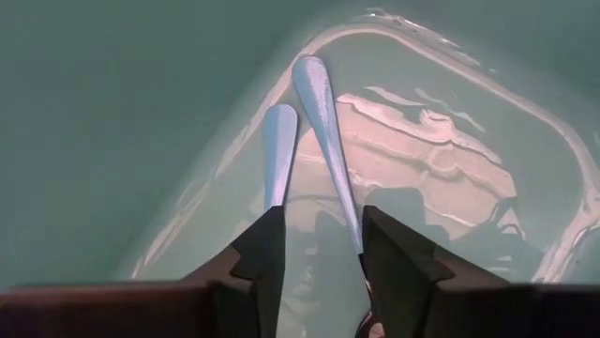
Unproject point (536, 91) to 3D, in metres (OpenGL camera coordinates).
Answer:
(0.099, 0.033, -0.127)

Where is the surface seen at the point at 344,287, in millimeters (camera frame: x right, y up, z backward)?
(20, -53, -136)

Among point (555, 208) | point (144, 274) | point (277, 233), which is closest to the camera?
point (277, 233)

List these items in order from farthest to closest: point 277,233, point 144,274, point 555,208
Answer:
point 144,274
point 555,208
point 277,233

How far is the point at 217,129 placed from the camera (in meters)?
0.150

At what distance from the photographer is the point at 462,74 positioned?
13.7 cm

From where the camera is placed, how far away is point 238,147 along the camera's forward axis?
0.507ft

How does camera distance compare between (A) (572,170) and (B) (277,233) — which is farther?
(A) (572,170)

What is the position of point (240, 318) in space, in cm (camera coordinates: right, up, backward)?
(-0.9, -2.3, -4.8)

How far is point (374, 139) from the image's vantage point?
14.3 cm

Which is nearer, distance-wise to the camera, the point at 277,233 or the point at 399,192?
the point at 277,233

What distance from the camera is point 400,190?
0.136 m

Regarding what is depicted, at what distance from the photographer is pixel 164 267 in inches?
6.12

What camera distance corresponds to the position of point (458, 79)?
137 mm

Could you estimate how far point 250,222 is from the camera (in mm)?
148

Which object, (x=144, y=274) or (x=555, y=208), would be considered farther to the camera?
(x=144, y=274)

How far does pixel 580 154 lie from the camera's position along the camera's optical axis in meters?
0.119

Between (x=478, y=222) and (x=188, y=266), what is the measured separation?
0.135 metres

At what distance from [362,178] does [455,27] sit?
0.080 meters

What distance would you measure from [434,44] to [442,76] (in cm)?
1.6

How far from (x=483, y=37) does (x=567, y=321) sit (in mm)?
132

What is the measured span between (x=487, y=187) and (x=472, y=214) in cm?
1.3
